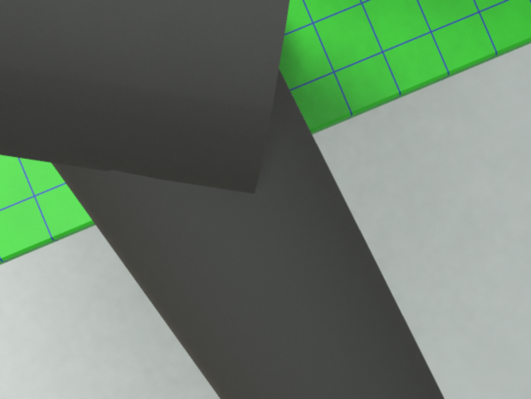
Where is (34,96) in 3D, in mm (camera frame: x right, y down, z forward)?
(-62, -28, 295)

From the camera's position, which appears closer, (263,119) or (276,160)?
(263,119)

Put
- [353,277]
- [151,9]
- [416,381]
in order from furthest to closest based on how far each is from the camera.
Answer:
[416,381], [353,277], [151,9]

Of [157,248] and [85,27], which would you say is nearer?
[85,27]

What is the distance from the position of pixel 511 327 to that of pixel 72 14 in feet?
4.78

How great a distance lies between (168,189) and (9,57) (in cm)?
6.7

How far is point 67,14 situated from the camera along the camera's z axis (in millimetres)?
283

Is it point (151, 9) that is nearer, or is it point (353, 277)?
point (151, 9)

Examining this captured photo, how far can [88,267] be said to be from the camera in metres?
1.63

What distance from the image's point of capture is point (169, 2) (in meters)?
0.28

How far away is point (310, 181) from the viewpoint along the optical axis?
36.2cm

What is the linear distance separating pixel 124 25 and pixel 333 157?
1383 mm

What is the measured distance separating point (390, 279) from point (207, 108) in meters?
1.38

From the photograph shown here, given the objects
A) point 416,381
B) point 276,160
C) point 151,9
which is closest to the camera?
point 151,9

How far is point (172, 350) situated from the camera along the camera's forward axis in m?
1.63

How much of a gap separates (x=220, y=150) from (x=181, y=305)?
0.09 m

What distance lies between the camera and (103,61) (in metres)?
0.29

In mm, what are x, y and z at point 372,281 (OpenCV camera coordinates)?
(39, 30, 402)

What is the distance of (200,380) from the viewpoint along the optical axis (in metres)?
1.63

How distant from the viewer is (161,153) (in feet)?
1.01

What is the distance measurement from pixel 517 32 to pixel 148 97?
1.763ft

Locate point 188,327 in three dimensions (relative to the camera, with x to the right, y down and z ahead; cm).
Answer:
(-2.6, 4.4, 38.1)

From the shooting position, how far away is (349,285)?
38.6 centimetres
